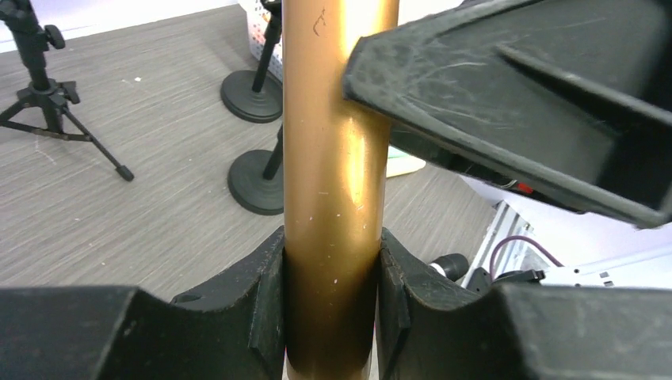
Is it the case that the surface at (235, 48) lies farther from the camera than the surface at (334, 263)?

Yes

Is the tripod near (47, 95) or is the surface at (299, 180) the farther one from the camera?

The tripod near (47, 95)

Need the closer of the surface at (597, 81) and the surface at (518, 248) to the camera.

The surface at (597, 81)

